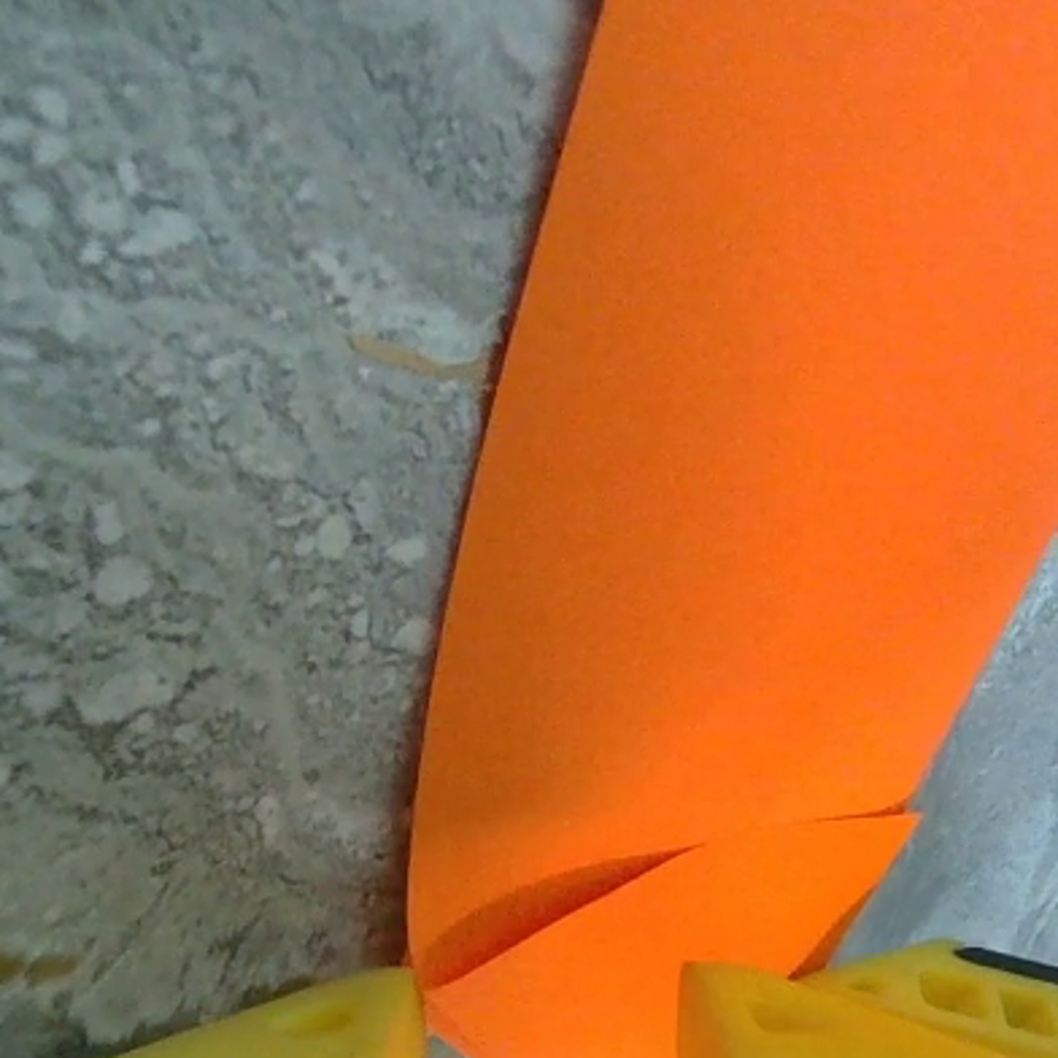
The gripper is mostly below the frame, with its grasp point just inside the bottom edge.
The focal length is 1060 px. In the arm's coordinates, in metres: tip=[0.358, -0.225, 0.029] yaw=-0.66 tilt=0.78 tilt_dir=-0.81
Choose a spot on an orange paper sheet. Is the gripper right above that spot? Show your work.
Orange paper sheet: at (875, 238)
Where the gripper would land: (458, 947)
Offset right in the picture ≈ 0.051 m
Offset up in the picture ≈ 0.057 m
Picture right, in the arm's axes = (cos(yaw), sin(yaw)) = (cos(-0.66), sin(-0.66)) = (0.790, -0.613)
Picture up, in the arm's axes = (-sin(yaw), cos(yaw)) = (0.613, 0.790)
Move = offset right × picture right + offset up × picture up = 0.051 × (0.790, -0.613) + 0.057 × (0.613, 0.790) = (0.075, 0.014) m
Goal = tip + move = (0.358, -0.225) + (0.075, 0.014) = (0.433, -0.211) m
Distance to move = √(0.075² + 0.014²) = 0.076 m
Lined up (within 0.02 m)? 0.076 ≥ 0.02, so no
